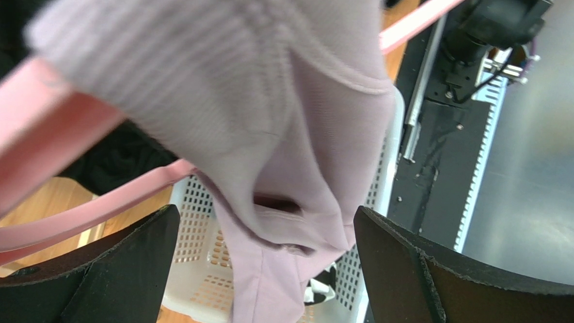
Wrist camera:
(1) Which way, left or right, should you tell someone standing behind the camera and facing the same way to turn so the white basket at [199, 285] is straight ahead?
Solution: left
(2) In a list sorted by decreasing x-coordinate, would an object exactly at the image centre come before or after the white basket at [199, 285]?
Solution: before
